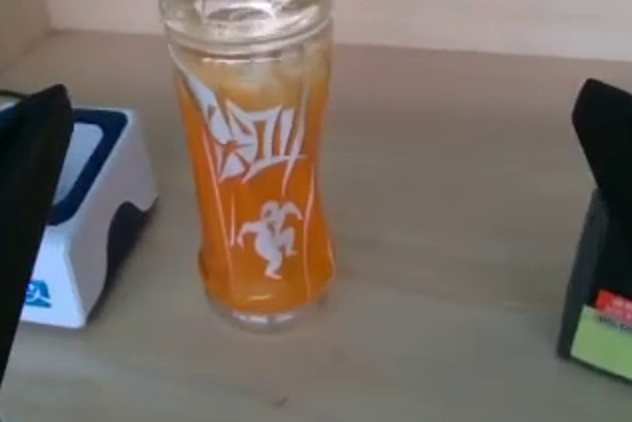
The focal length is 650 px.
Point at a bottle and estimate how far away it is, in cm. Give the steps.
Pixel: (245, 5)
Opposite edges: (176, 73), (328, 64)
Span in the image = √((328 - 176)² + (73 - 64)²) = 152 px
Actual span ≈ 6.3 cm
Distance = focal length · actual span / span in the image = 650 · 6.3 / 152 = 26.9 cm
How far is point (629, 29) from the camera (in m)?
0.539
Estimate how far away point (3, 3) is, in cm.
60.3
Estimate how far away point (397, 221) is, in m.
0.403
